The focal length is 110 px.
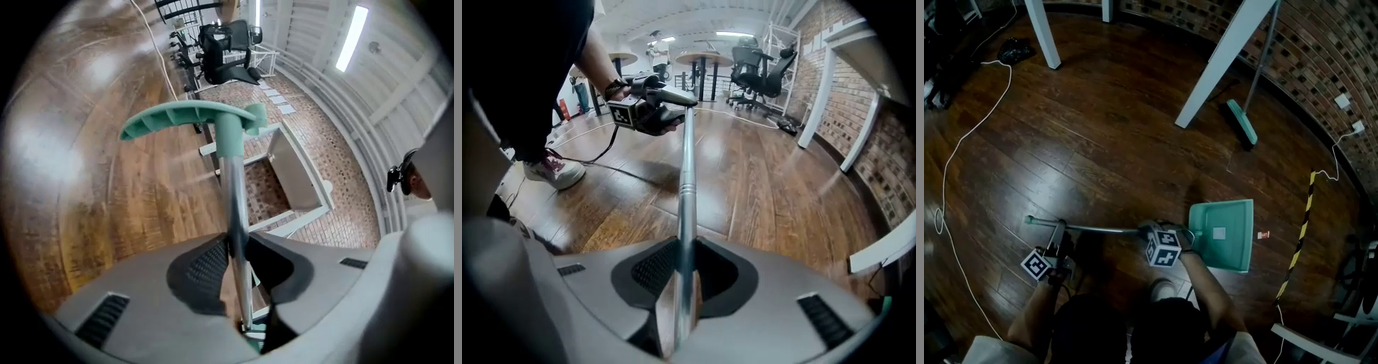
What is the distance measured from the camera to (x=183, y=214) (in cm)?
26.0

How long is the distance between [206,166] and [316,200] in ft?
2.851

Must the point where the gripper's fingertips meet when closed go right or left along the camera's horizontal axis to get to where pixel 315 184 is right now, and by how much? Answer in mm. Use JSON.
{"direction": "right", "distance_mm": 564}

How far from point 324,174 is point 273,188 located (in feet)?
2.593

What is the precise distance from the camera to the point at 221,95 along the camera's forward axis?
68.34 inches

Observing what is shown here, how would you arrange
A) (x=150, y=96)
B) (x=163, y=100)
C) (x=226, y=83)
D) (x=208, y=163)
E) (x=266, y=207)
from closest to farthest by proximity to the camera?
(x=150, y=96), (x=163, y=100), (x=208, y=163), (x=266, y=207), (x=226, y=83)

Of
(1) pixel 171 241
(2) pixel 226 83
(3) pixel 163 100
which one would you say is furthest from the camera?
(2) pixel 226 83

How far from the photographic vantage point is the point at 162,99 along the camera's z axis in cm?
31.7

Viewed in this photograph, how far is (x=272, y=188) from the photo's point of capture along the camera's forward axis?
1.208m

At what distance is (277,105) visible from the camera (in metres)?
1.556

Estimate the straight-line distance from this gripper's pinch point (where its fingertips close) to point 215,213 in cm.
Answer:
53.8

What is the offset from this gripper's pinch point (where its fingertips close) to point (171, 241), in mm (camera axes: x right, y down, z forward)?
(-125, 69, 65)

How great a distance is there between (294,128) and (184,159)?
1.654 meters

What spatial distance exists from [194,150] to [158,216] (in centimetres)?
52.8

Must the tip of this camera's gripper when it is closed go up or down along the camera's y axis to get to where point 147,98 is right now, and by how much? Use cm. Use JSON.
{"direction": "up", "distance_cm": 28.2}

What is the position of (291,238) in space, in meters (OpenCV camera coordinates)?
(0.679, 0.681, 1.033)

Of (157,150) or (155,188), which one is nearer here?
(155,188)

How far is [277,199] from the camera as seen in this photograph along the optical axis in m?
1.167

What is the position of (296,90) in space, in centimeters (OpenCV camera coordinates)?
(135.0, -186.2, 167.1)

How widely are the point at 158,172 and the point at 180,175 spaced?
115 millimetres

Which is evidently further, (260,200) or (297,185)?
(260,200)

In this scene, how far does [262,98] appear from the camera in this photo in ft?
5.347

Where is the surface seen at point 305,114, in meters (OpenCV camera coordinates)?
(1.270, -1.123, 1.476)

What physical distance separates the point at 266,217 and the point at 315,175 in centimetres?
69.4

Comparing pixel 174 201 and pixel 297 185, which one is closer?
pixel 174 201

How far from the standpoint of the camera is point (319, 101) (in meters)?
1.565

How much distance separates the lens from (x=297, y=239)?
1020mm
